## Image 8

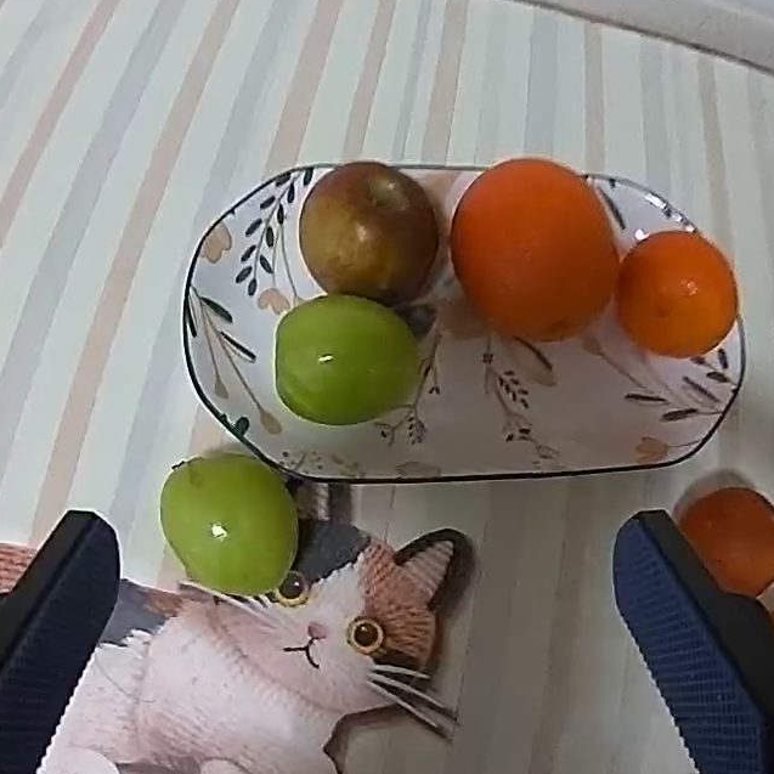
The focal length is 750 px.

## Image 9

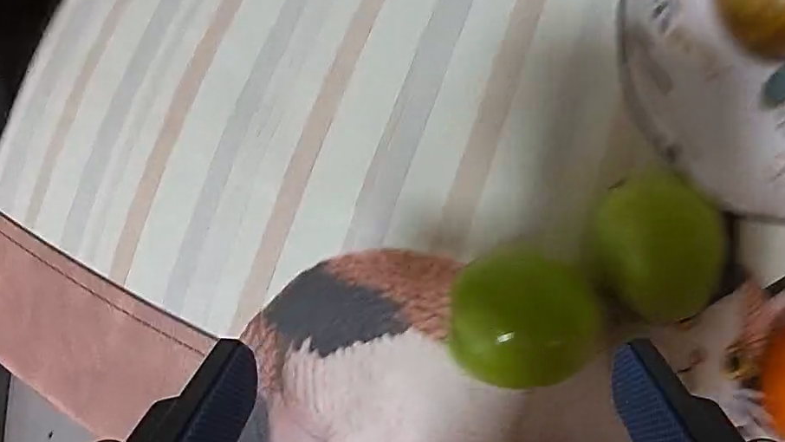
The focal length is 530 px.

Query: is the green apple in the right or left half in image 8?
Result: Left.
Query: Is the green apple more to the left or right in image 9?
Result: Right.
